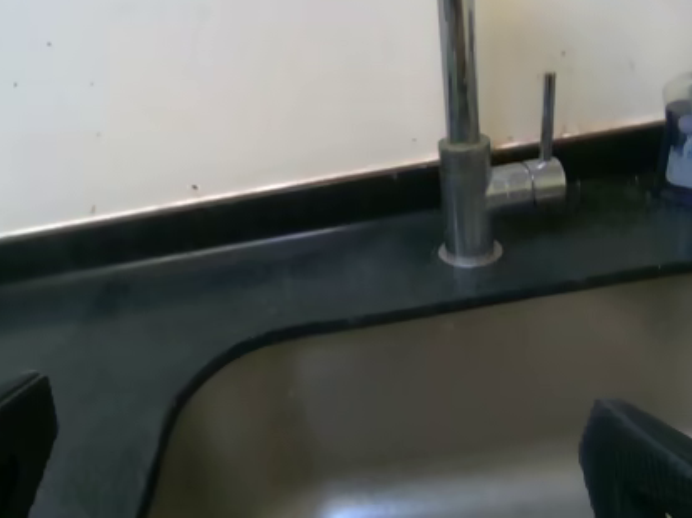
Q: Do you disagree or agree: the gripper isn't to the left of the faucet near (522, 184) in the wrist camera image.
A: disagree
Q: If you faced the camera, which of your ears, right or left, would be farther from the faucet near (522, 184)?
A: right
